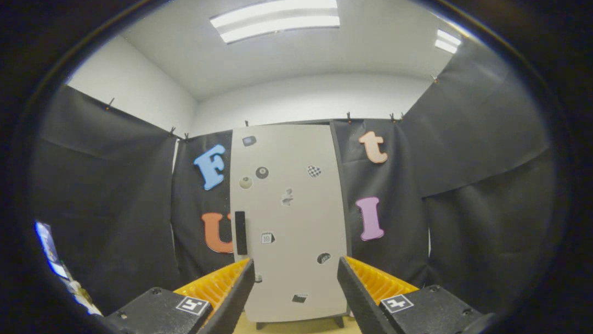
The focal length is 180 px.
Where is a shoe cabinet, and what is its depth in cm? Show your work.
Location: (291, 221)
Opposite edges: (245, 226), (344, 216)
Size in the image = √((344 - 245)² + (226 - 216)²) = 100 px
True size ≈ 33.2 cm
Depth = focal length · true size / size in the image = 180 · 33.2 / 100 = 59.8 cm
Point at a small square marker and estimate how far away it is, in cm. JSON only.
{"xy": [192, 306], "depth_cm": 6.0}
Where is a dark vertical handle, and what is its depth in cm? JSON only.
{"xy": [240, 232], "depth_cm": 54.8}
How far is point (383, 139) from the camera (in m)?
1.10
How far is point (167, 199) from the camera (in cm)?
107.6
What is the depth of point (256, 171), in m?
0.62
